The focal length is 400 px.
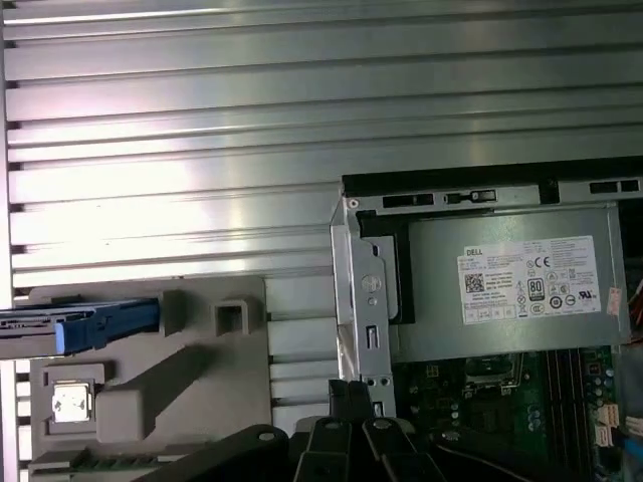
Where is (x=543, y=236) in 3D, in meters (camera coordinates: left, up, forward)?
(-0.122, 0.005, 0.218)

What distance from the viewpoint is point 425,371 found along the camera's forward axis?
1.138ft

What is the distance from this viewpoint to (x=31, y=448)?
1.185 ft

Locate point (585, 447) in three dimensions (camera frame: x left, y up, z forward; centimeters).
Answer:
(-23.4, -17.9, 34.9)

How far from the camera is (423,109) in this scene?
1.261ft

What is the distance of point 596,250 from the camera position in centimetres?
21.9

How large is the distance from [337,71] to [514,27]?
183mm

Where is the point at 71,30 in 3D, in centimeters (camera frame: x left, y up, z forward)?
(24.4, 21.0, 38.3)

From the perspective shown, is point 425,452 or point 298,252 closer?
point 425,452

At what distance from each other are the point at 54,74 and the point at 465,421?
0.50 metres

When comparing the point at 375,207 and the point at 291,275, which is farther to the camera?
the point at 291,275

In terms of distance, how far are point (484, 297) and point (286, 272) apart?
0.656 ft

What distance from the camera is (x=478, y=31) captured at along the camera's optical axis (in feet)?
1.28

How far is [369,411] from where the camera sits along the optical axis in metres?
0.13

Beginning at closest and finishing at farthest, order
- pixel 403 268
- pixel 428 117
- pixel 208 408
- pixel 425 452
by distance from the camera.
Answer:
1. pixel 425 452
2. pixel 403 268
3. pixel 208 408
4. pixel 428 117

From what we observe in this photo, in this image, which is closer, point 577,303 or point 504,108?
point 577,303

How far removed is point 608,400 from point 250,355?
324 millimetres

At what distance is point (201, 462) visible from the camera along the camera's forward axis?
0.304 feet

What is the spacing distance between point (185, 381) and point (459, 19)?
0.42 metres

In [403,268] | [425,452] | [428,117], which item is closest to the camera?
[425,452]

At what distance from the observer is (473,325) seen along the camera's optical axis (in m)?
0.22

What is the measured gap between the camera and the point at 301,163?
14.95 inches

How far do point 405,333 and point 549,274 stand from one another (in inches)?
3.40
